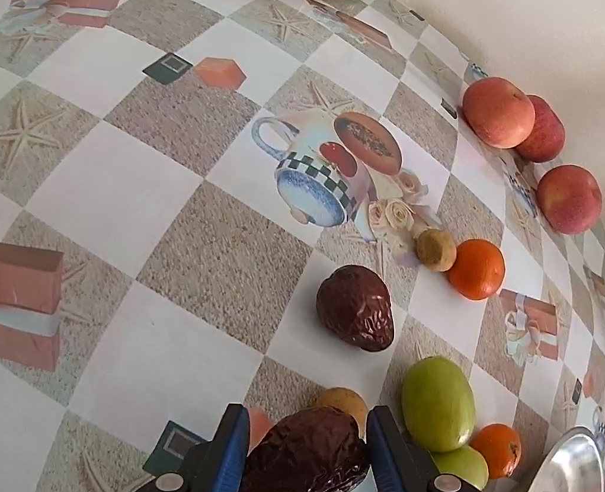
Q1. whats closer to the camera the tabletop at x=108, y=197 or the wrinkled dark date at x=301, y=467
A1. wrinkled dark date

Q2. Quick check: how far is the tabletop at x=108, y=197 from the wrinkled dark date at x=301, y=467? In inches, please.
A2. 5.3

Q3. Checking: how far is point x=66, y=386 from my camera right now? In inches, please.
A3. 4.4

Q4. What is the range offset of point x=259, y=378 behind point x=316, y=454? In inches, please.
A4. 2.3

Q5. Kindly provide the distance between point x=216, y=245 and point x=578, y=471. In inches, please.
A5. 14.9

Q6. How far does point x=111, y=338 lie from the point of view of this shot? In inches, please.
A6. 5.0

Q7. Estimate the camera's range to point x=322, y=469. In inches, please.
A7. 3.5

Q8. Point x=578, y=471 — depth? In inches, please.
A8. 8.9

